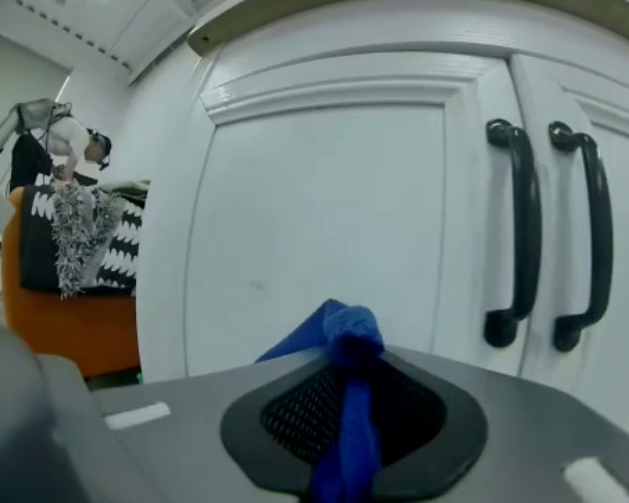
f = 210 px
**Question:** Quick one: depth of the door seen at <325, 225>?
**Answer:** 0.12 metres.

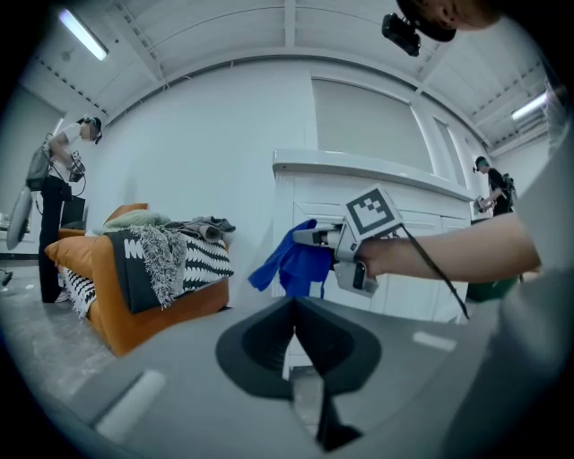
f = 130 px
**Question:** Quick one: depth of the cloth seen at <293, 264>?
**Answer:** 0.28 metres.

